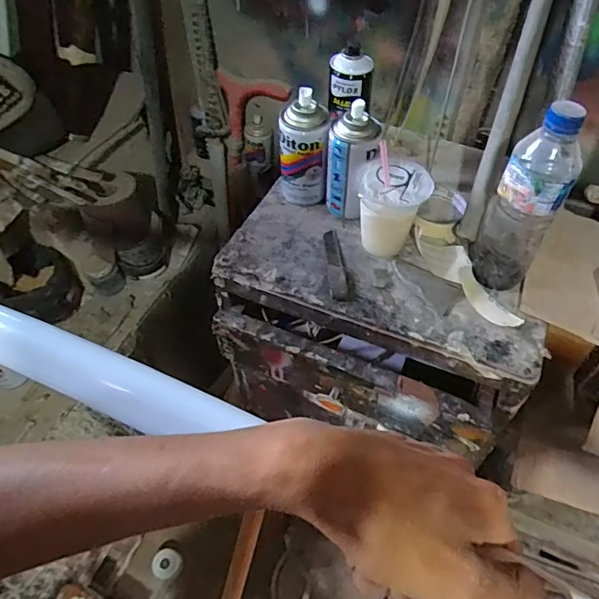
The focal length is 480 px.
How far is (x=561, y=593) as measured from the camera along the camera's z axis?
8.42 inches

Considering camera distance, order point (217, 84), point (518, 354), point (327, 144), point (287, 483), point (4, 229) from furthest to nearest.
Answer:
point (217, 84) > point (4, 229) > point (327, 144) > point (518, 354) > point (287, 483)

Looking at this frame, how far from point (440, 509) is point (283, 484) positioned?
6.7 centimetres

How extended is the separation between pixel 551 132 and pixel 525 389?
0.267 metres

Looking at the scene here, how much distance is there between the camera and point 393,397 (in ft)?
1.809

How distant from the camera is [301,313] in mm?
583

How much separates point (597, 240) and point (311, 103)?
1.394 ft

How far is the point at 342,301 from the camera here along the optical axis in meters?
0.559

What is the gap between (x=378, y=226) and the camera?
0.566m

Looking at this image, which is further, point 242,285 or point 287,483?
point 242,285

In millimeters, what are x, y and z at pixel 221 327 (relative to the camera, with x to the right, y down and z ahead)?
(-96, 34, 613)

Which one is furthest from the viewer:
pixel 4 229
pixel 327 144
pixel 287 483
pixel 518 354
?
pixel 4 229

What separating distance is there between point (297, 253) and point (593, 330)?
360 mm

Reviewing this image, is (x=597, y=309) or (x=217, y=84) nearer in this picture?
(x=597, y=309)

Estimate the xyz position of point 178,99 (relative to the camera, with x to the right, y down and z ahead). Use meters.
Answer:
(-0.280, -0.464, 1.117)

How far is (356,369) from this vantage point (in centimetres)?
56.2

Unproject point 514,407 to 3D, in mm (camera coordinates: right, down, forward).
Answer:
(248, 124, 552)

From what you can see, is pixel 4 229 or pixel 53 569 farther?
pixel 53 569

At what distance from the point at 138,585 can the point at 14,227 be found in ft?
3.154

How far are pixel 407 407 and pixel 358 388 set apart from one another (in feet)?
0.195

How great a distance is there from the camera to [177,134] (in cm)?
116.3

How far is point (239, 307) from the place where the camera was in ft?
2.102

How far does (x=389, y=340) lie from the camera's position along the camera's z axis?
1.809 ft
